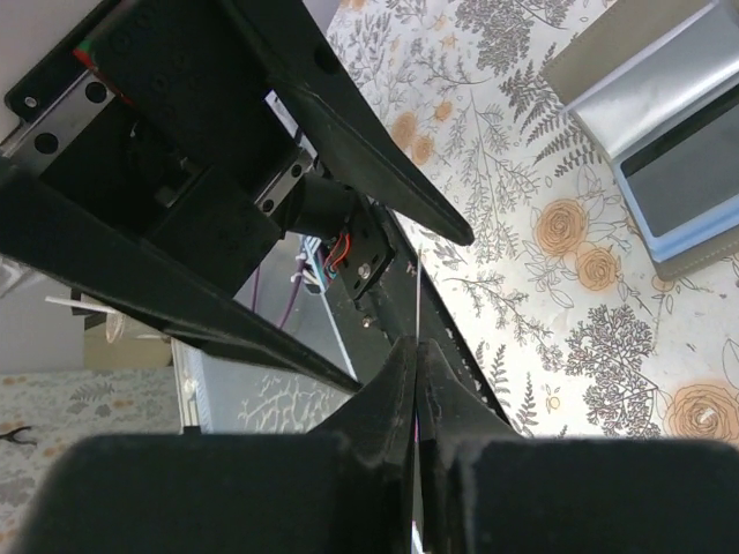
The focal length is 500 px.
Could you estimate how far pixel <2, 180> is from the camera? [meters] Just the number. 0.131
Could you estimate how far pixel <619, 267> is from the camera? [meters] Just the number. 0.288
Could you estimate how far pixel <483, 300> is from the camera? [meters] Just the number. 0.373
Could you estimate how far pixel <268, 170> is from the camera? [meters] Just the number. 0.202
Could you estimate how far pixel <211, 129> is from the camera? [meters] Just the number. 0.175
Could you estimate how far pixel <163, 285> is from the camera? [meters] Just the number. 0.152
Pixel <163, 285> to pixel <374, 203>, how far? [meters] Just the number. 0.369
